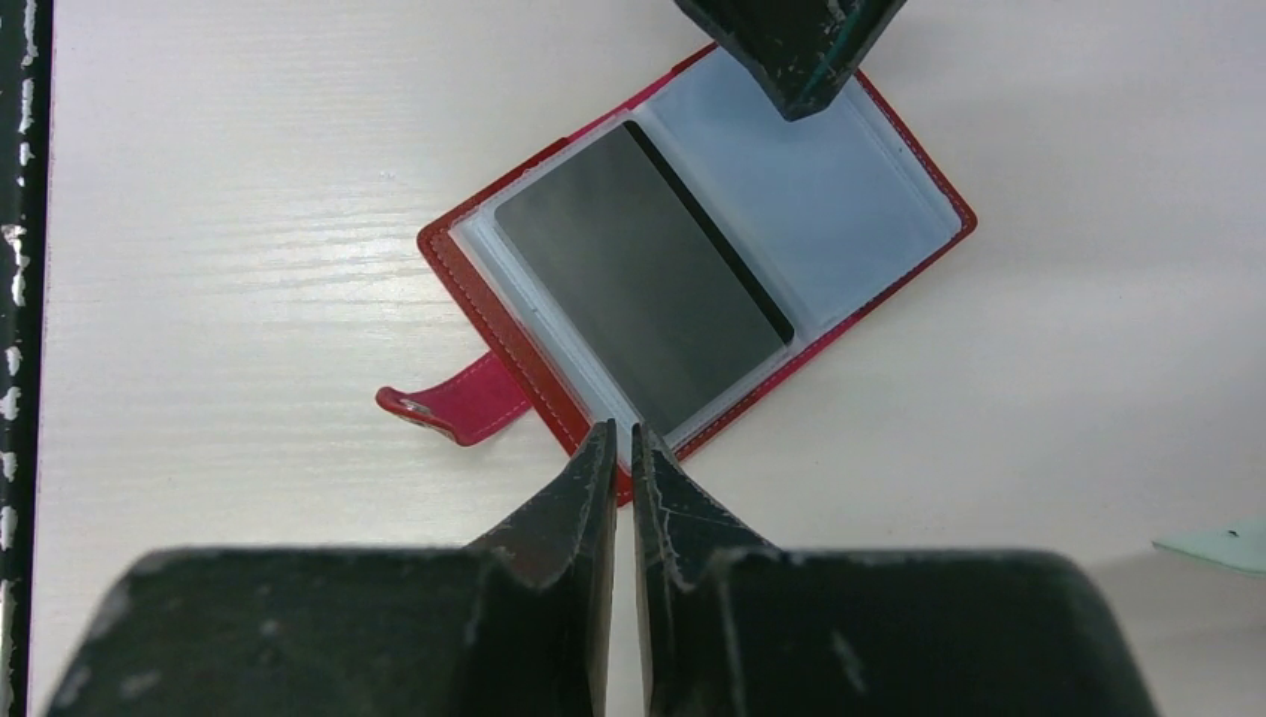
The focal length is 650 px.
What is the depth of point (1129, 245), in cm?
23.0
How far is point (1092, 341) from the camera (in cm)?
22.3
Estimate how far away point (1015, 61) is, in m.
0.236
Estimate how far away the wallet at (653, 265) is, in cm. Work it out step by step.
Physical size: about 18.7 cm
Edge pixels: (441, 432), (876, 91)
Size in the image = sqrt((876 - 441)^2 + (432 - 91)^2) = 553 px
Depth = focal length * physical size / size in the image = 650 * 18.7 / 553 = 22.0 cm
